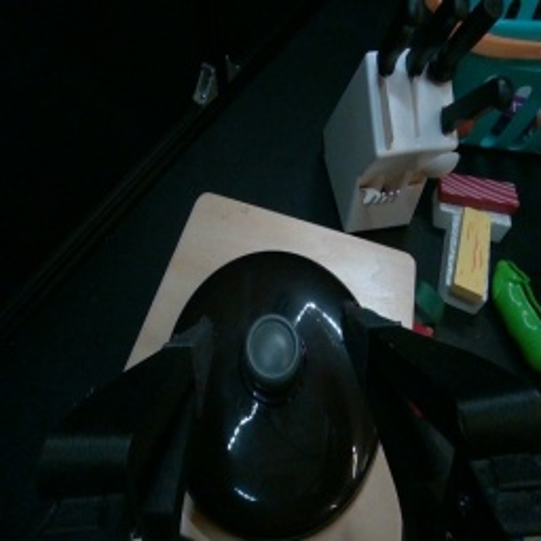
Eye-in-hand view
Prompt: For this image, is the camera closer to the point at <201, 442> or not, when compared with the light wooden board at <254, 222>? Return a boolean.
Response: True

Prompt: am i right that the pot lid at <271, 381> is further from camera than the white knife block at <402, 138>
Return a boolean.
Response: False

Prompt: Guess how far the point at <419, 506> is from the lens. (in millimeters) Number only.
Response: 98

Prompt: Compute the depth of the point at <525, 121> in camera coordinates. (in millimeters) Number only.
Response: 334

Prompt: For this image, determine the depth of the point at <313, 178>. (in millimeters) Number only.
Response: 359

